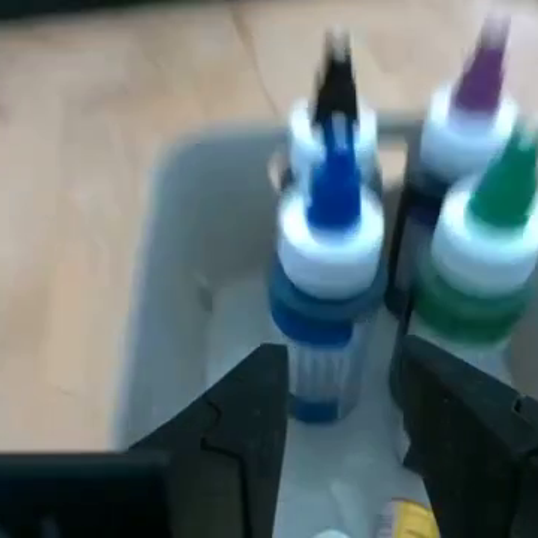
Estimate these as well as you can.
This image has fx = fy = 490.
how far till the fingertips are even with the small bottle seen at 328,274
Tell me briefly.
About 2.2 cm.
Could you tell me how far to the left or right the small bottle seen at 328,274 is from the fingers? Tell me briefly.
Around 0.3 cm to the left.
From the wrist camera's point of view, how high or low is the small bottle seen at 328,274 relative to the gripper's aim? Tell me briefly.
Around 1.1 cm up, I think.
